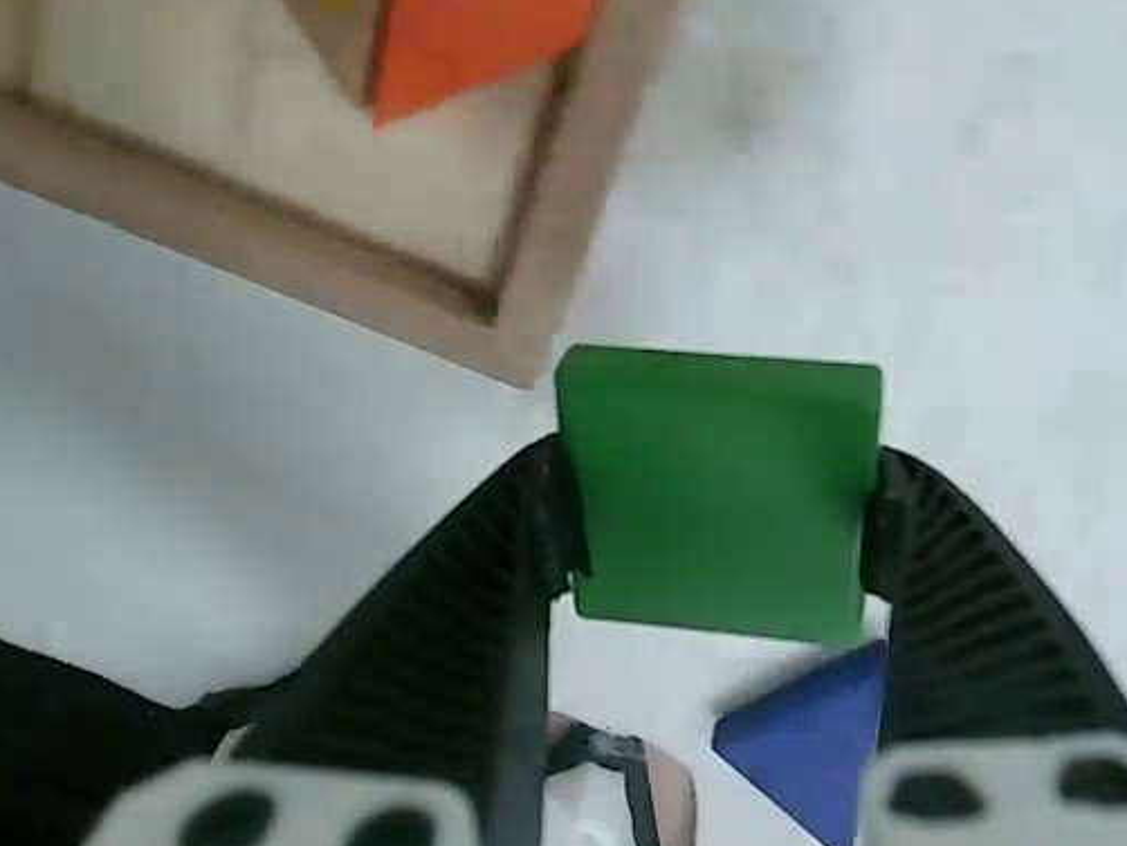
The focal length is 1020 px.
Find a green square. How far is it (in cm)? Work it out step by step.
Pixel: (715, 499)
Opposite edges: (574, 485), (865, 506)
Span in pixels = sqrt((865 - 574)^2 + (506 - 485)^2) = 292 px
True span: about 3.6 cm
Distance = focal length * true span / span in pixels = 1020 * 3.6 / 292 = 12.6 cm
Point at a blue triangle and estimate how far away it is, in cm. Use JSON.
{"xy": [818, 748], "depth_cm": 22.5}
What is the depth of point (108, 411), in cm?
19.4
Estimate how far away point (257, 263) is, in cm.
16.8
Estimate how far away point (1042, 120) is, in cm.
15.3
